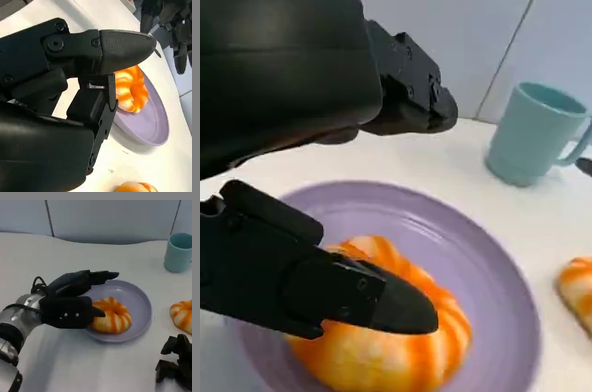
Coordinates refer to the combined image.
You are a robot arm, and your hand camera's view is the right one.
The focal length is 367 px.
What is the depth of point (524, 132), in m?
0.380
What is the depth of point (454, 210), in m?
0.304
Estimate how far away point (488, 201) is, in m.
0.384
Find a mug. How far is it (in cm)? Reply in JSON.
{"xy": [536, 133], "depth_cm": 37.4}
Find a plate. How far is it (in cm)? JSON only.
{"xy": [494, 291], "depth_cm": 27.1}
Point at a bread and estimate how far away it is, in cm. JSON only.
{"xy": [391, 356], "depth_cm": 18.0}
